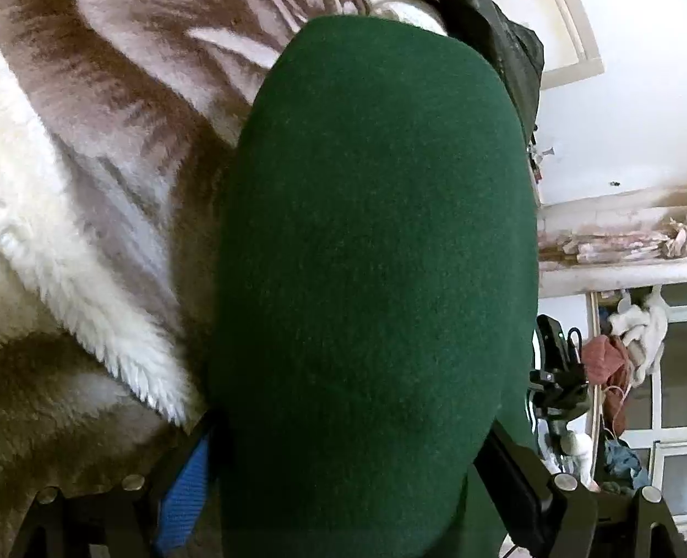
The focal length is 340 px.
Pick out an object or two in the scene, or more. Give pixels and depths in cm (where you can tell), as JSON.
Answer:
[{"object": "fluffy rose-patterned blanket", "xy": [96, 109], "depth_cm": 8.2}, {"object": "folded dark green garment", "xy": [371, 247], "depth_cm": 7.7}, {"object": "black garment", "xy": [502, 37]}]

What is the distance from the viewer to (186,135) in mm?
114

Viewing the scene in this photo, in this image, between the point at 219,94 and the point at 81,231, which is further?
the point at 219,94

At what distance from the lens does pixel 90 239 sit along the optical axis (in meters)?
0.082

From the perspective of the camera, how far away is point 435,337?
0.244ft

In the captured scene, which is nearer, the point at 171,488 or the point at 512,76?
the point at 171,488

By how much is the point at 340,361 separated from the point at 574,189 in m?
2.047

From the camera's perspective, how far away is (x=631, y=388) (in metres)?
1.094

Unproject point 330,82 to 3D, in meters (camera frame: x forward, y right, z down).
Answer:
(0.086, -0.004, -0.057)

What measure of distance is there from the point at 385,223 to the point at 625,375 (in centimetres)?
165.8

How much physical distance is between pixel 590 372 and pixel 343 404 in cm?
140.5

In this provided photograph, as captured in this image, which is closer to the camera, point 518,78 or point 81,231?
point 81,231

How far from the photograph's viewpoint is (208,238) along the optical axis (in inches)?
4.68

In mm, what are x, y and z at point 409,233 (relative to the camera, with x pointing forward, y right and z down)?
(77, 15, -11)

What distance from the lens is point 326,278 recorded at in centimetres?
7.8

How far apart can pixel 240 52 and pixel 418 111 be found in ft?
0.379

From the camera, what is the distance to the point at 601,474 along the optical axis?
89.3cm

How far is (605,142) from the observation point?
1.247 m
